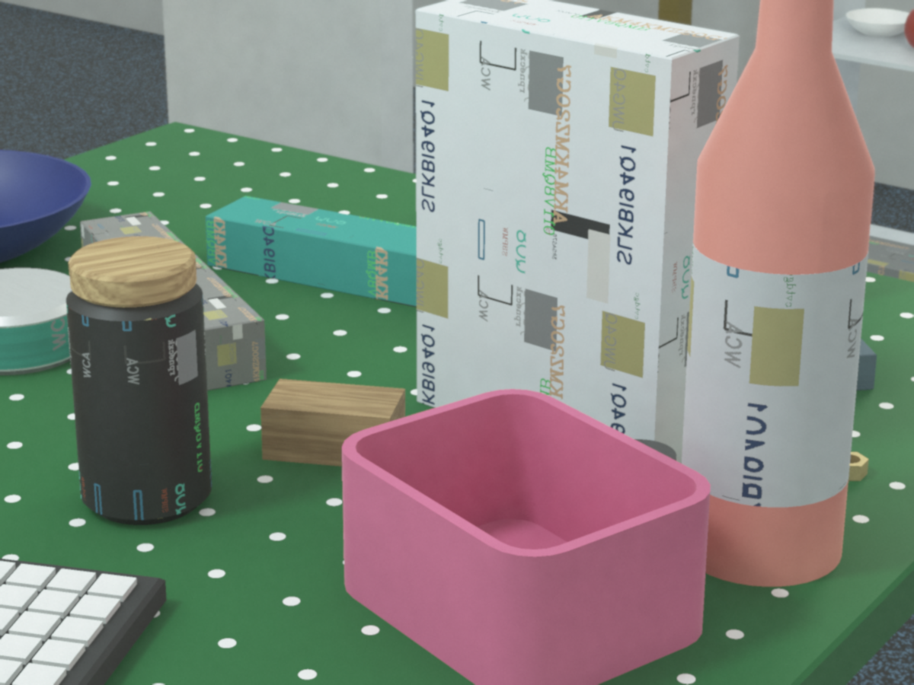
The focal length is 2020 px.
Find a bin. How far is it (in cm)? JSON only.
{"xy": [530, 501], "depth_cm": 95.7}
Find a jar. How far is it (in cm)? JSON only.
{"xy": [139, 379], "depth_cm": 92.7}
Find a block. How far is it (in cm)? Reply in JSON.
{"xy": [322, 418], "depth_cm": 101.4}
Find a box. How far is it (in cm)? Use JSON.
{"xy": [561, 204], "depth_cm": 99.0}
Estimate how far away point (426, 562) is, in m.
0.842
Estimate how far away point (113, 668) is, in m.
0.838
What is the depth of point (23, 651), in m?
0.824
